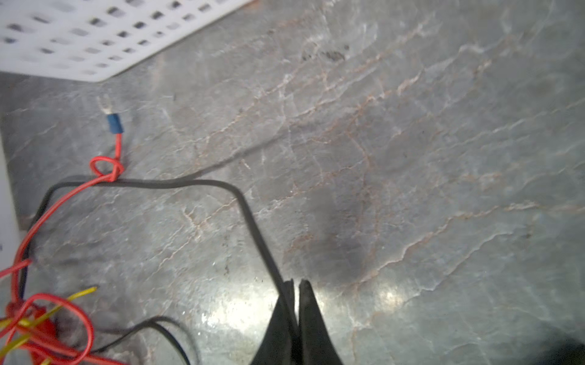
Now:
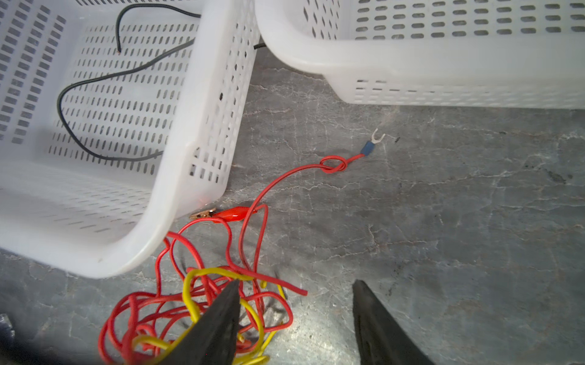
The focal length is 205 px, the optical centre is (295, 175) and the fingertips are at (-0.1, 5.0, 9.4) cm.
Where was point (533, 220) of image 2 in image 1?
[328, 116]
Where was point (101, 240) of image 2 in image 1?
out of view
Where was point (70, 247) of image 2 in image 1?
out of view
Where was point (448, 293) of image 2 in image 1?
[280, 239]
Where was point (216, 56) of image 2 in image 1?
out of view
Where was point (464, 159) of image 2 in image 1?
[244, 84]
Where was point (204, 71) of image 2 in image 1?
out of view
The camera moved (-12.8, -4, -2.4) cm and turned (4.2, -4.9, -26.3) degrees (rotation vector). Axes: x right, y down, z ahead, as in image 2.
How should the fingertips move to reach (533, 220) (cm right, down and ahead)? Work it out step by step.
Same point in image 1: (328, 116)
Lens distortion: small
With the camera's turn undone = (328, 116) rotated by (-4.2, 4.9, 26.3) degrees = (365, 155)
Shift in x = 365 − 533 = -168 px
Pixels from centre = 365 − 295 = 70 px
Depth = (focal length × move right − pixels from centre × move ahead) ÷ shift = (205 × (-12.8) − 70 × (-2.4)) ÷ (-168) = (-2624 − (-168)) ÷ (-168) = -2456 ÷ (-168) = 14.6 cm
Right of the camera ≈ 16.9 cm
Down from the camera ≈ 3.0 cm
From the fingertips = (right, down, depth) − fingertips = (16.9, 3.0, 14.6) − (-0.1, 5.0, 9.4) = (17.0, -2.0, 5.2) cm
Between the fingers? no
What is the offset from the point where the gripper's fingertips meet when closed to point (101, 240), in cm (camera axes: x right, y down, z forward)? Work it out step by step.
Same point in image 1: out of view, so can't triangulate
Depth by eye ≈ 9.7 cm
Right of the camera ≈ -9.2 cm
Down from the camera ≈ 2.9 cm
From the fingertips = (right, down, depth) − fingertips = (-9.2, 2.9, 9.7) − (-0.1, 5.0, 9.4) = (-9.1, -2.1, 0.3) cm
Between the fingers? no
